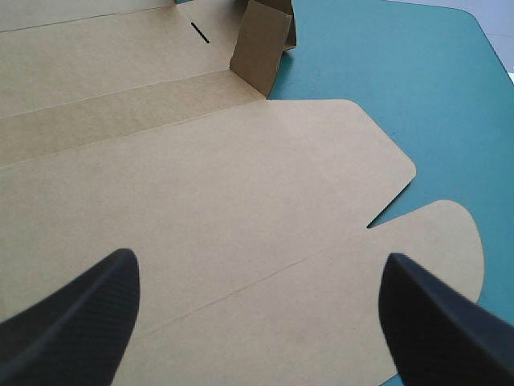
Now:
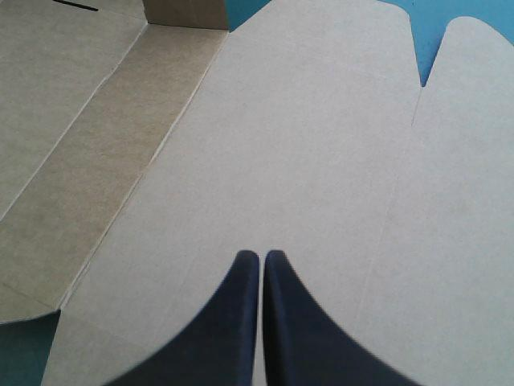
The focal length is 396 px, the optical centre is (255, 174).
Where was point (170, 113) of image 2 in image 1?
[57, 124]
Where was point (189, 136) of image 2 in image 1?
[77, 139]
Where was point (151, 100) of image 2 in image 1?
[38, 115]
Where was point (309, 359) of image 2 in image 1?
on the gripper
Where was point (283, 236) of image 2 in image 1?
[166, 202]
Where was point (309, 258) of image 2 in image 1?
[189, 215]
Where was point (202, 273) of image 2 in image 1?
[95, 237]
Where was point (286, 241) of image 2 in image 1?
[169, 205]
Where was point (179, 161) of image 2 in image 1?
[68, 157]
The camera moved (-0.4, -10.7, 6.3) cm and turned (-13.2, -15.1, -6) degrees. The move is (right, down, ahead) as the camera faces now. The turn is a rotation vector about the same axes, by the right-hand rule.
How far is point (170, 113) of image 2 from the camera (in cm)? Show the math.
In image 1: (57, 124)
Lens distortion: small
Corrected for the turn = (57, 124) rotated by (13.2, 15.1, 6) degrees = (178, 20)
Shift in y = 20 − 113 = -93 px
Pixels from centre = 20 − 174 = -154 px
Depth = (focal length × move down − pixels from centre × move ahead) / shift = (396 × (-10.7) − (-154) × 6.3) / (-93) = (-4237.2 − (-970.2)) / (-93) = -3267 / (-93) = 35.1 cm
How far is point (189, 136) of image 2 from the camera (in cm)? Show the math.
In image 1: (77, 139)
Lens distortion: small
Corrected for the turn = (77, 139) rotated by (13.2, 15.1, 6) degrees = (195, 37)
Shift in y = 37 − 136 = -99 px
Pixels from centre = 37 − 174 = -137 px
Depth = (focal length × move down − pixels from centre × move ahead) / shift = (396 × (-10.7) − (-137) × 6.3) / (-99) = (-4237.2 − (-863.1)) / (-99) = -3374.1 / (-99) = 34.1 cm
